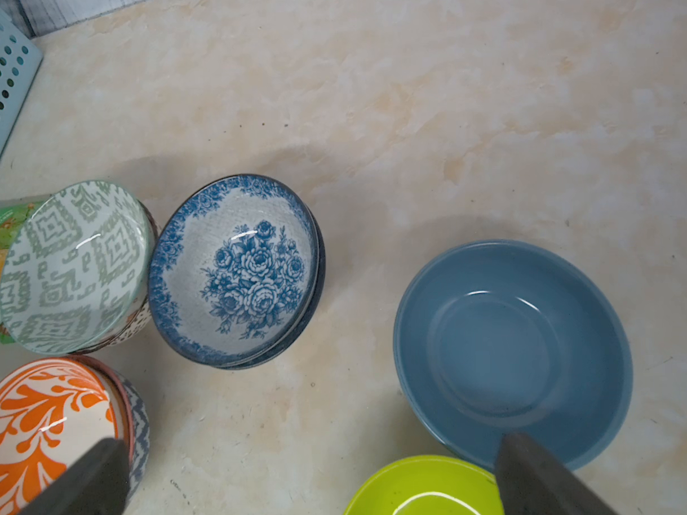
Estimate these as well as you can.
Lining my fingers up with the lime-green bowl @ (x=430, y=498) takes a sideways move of 69 millimeters right.
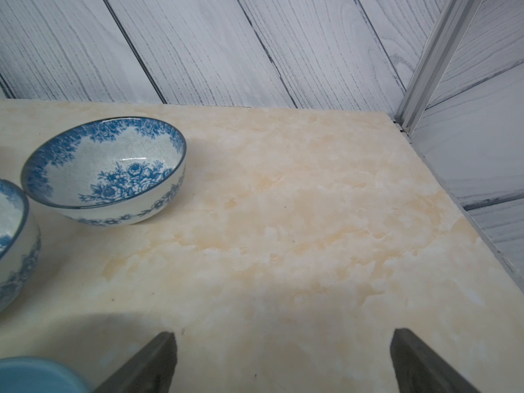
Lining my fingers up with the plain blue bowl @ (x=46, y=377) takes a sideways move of 108 millimeters left.
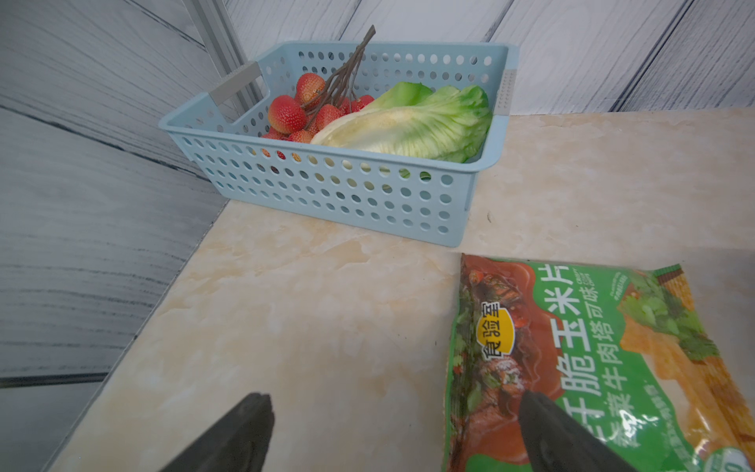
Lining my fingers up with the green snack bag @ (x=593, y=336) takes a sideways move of 107 millimeters right.
